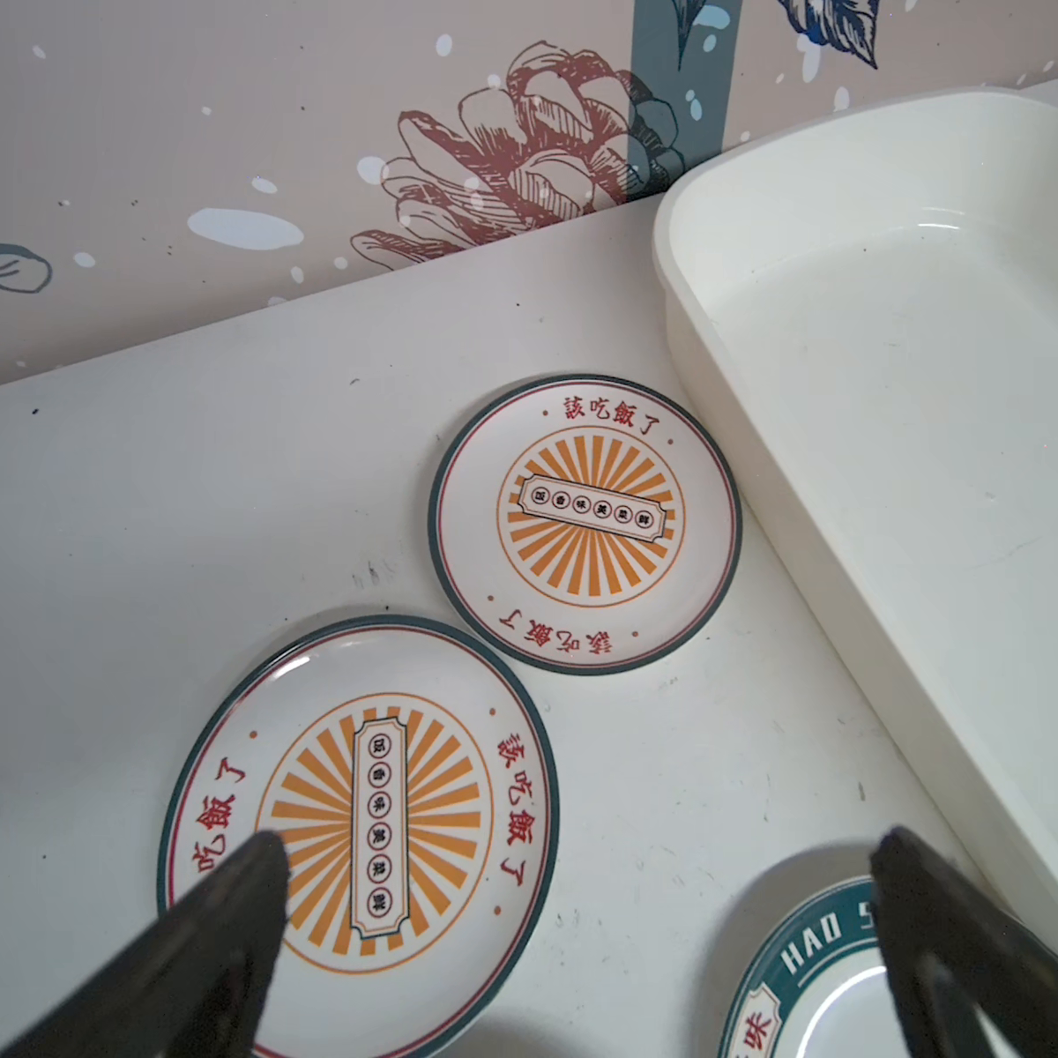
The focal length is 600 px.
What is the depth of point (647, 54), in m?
0.411
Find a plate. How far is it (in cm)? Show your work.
Pixel: (420, 846)
Edge pixels: (165, 836), (556, 836)
Apparent size = 556 - 165 = 391 px
Actual size ~ 18.0 cm
Depth = focal length * actual size / apparent size = 600 * 18.0 / 391 = 27.6 cm
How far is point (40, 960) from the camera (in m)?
0.262
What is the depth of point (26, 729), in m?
0.302
